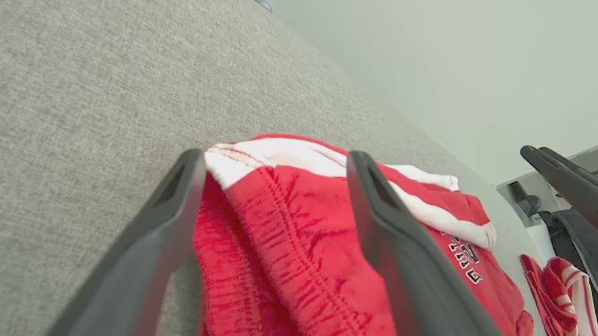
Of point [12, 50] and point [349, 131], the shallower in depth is point [12, 50].
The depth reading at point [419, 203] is 27 cm.
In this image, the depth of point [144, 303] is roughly 7 cm.
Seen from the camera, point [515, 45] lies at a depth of 72 cm.
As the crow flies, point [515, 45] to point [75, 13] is 80 cm.
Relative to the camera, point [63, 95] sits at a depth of 12 cm.
